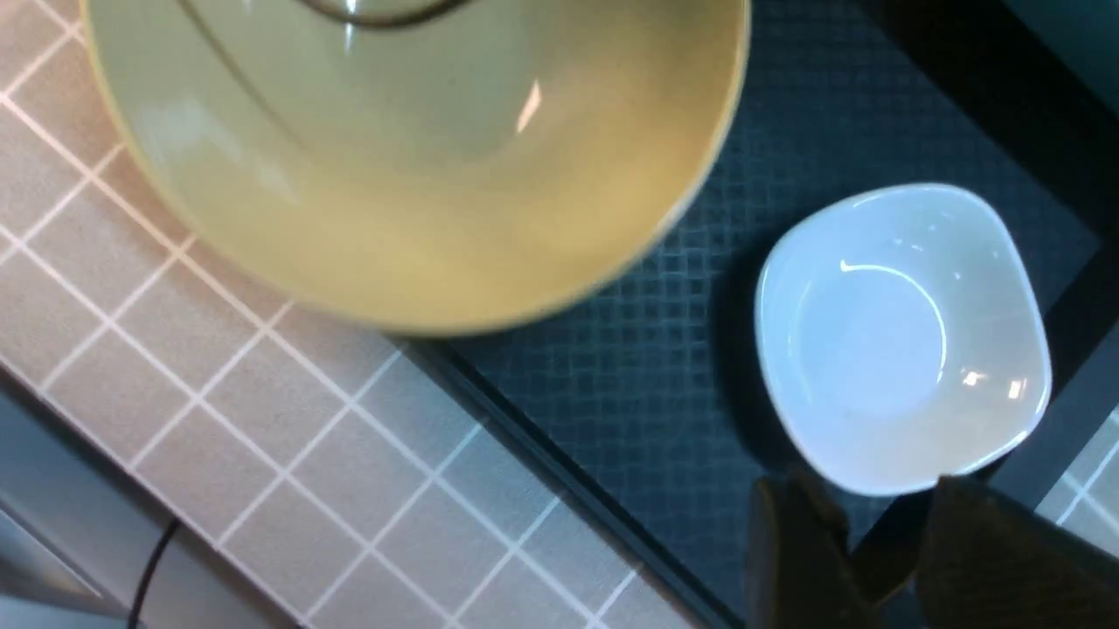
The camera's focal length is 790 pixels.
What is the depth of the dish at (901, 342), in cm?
35.6
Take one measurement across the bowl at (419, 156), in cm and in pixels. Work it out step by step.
True size ≈ 19.3 cm
Edges: (139, 167), (710, 167)
Size in the image = 710 − 139 = 571 px
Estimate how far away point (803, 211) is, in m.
0.375
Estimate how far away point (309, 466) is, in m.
0.342
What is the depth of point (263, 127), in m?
0.317
